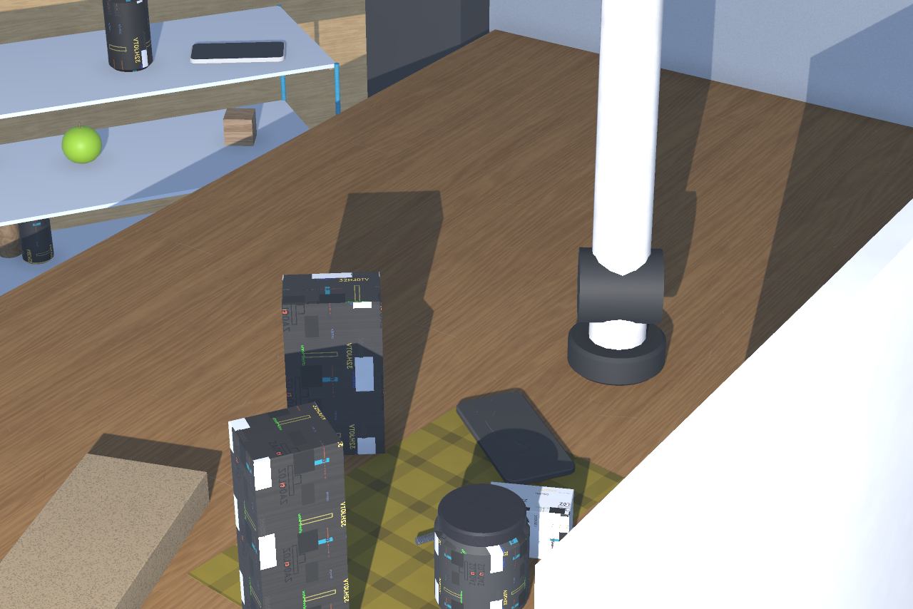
Query: the depth at the box at [337, 353]? Round it. Reply in plain English.
Result: Along the camera's viewing axis, the box at [337, 353] is 6 feet out.
Query: the depth at the phone at [515, 438]? Round it. Reply in plain English.
Result: Along the camera's viewing axis, the phone at [515, 438] is 6 feet out.
Query: the depth at the spot at pixel [662, 203]? Round it. Reply in plain English.
Result: Along the camera's viewing axis, the spot at pixel [662, 203] is 8 feet out.
Query: the depth at the jar at [481, 549]? Round it. Reply in plain English.
Result: Along the camera's viewing axis, the jar at [481, 549] is 5 feet out.
Query: the depth at the spot at pixel [894, 125]? Round it. Reply in plain English.
Result: Along the camera's viewing axis, the spot at pixel [894, 125] is 8 feet out.
Query: the depth at the spot at pixel [64, 307]? Round it. Reply in plain English.
Result: Along the camera's viewing axis, the spot at pixel [64, 307] is 7 feet out.
